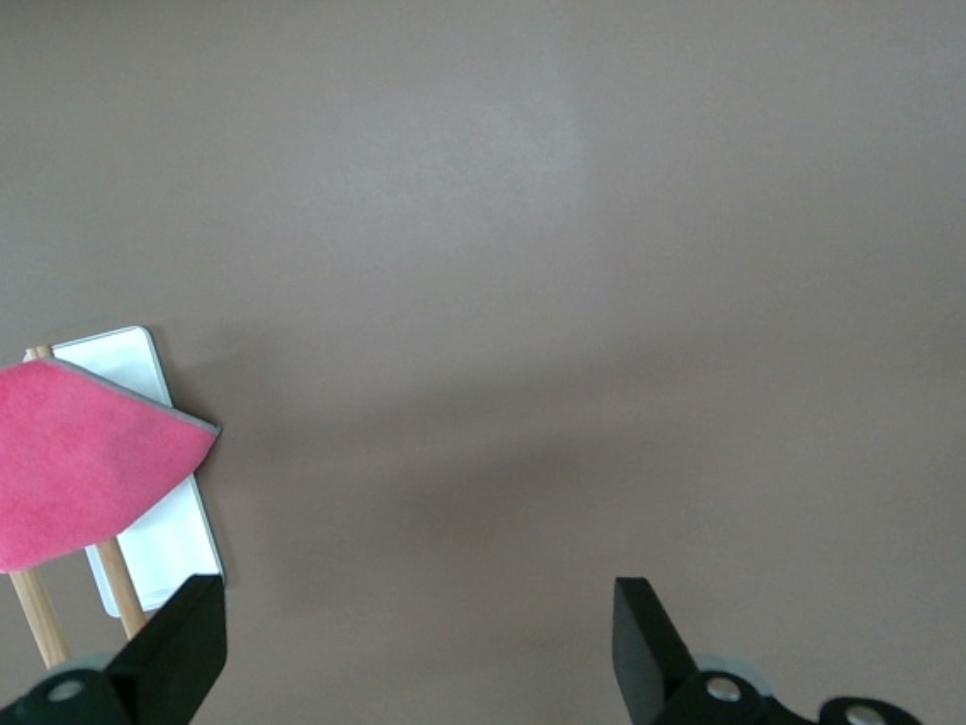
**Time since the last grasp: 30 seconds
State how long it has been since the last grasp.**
30 seconds

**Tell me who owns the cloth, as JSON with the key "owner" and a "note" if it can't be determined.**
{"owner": null, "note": "The photo can't show who owns the cloth."}

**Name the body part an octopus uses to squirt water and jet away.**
An octopus uses its siphon to squirt water and jet away.

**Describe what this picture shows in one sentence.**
A pink cloth with a grey edge lies over two wooden sticks and a white rectangular item on a plain brownish-grey surface, with two black gripper fingers at the bottom of the view.

**Along the gripper's pointing direction, would the towel at (61, 460) lie beyond a 200 mm advance? Write 1 for yes and 0 for no.**
1

